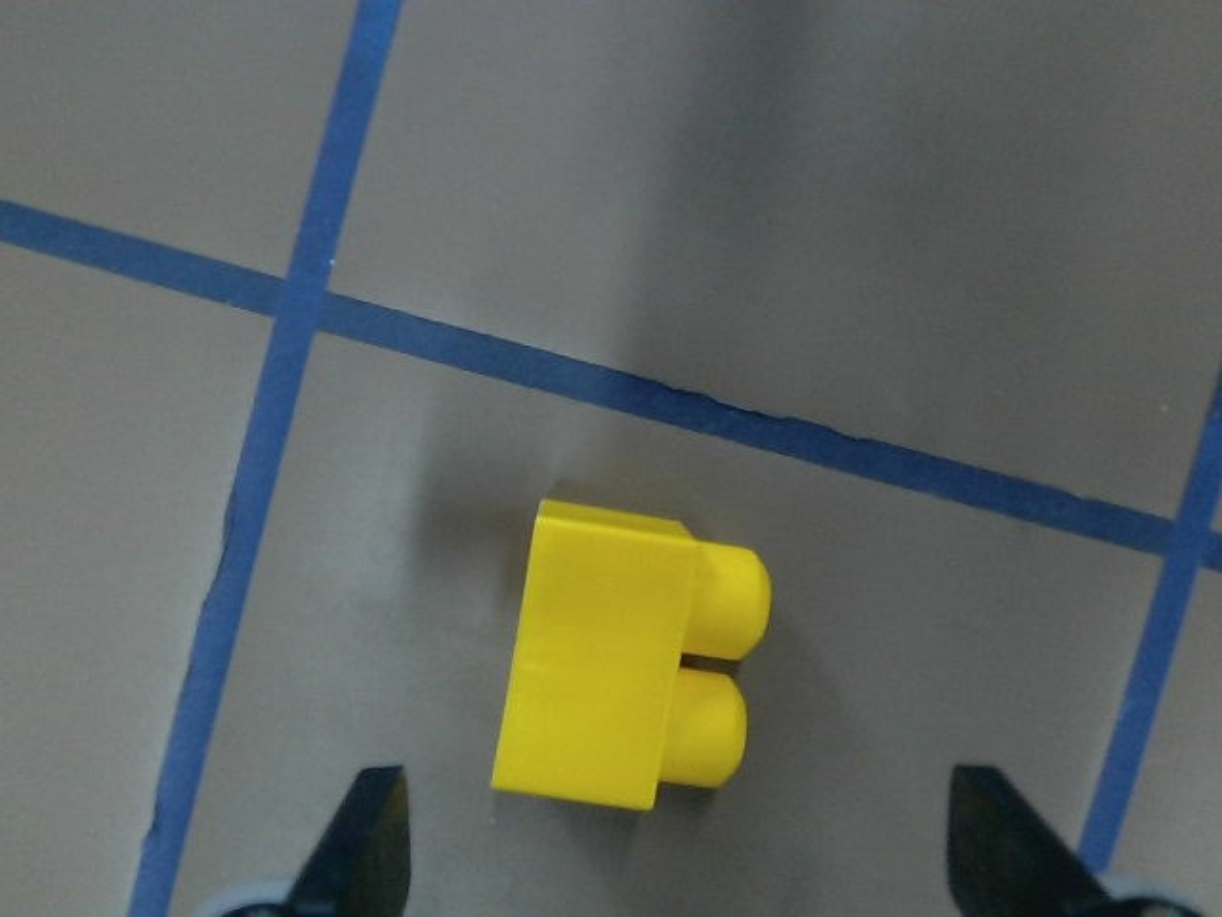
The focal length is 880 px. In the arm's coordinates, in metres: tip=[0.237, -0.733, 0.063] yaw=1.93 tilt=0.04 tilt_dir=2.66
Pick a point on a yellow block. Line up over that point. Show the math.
Yellow block: pixel (604, 721)
Where the gripper would land: (672, 729)
Gap right in the picture ≈ -0.014 m
Gap up in the picture ≈ 0.002 m
Picture right, in the arm's axes = (cos(yaw), sin(yaw)) = (cos(1.93), sin(1.93)) = (-0.352, 0.936)
Picture up, in the arm's axes = (-sin(yaw), cos(yaw)) = (-0.936, -0.352)
Move = gap right × picture right + gap up × picture up = -0.014 × (-0.352, 0.936) + 0.002 × (-0.936, -0.352) = (0.003, -0.014) m
New position = tip + move = (0.237, -0.733) + (0.003, -0.014) = (0.240, -0.747) m
Distance to move = √(0.003² + (-0.014)²) = 0.014 m
Lined up before moving (within 0.02 m)? 0.014 < 0.02, so yes
